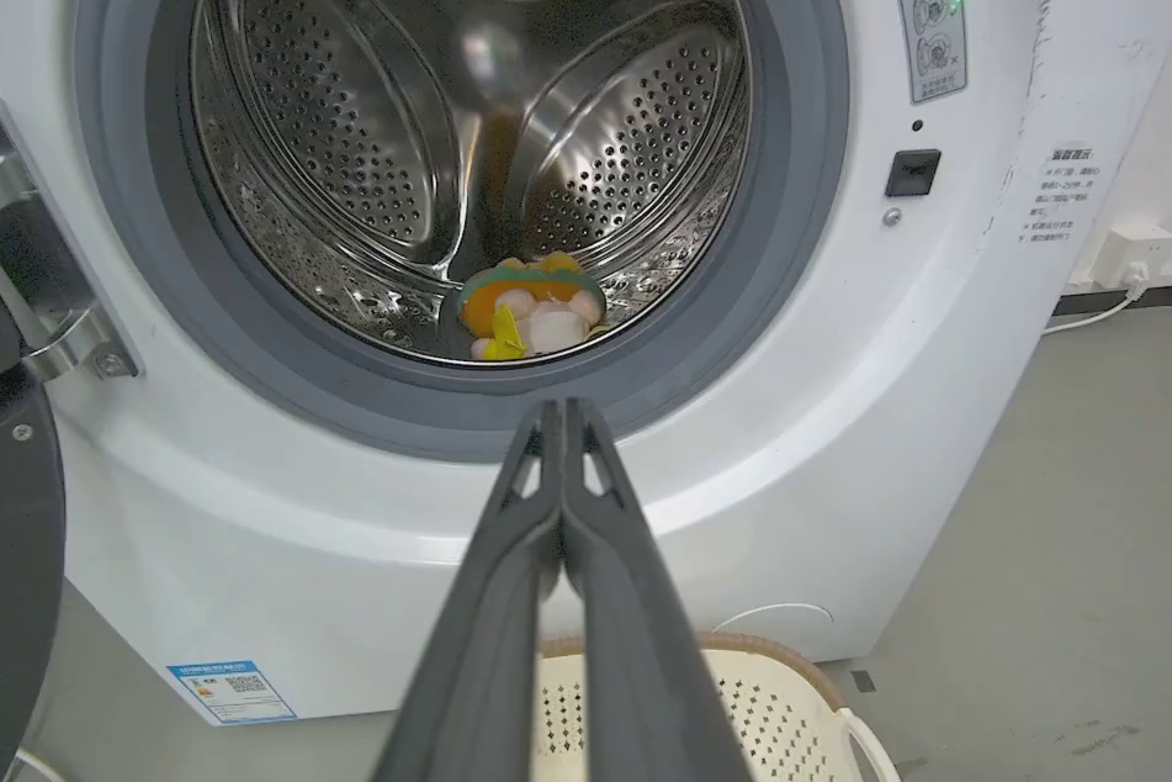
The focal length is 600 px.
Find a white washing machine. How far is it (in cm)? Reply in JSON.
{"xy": [804, 135], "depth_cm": 26.8}
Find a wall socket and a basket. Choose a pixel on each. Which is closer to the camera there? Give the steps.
Wall socket: pixel (1138, 242), depth: about 89.5 cm
Basket: pixel (793, 720), depth: about 44.7 cm
Depths: 44.7 < 89.5
Answer: basket
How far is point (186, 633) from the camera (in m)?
0.441
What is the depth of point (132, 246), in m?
0.277
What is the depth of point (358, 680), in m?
0.503
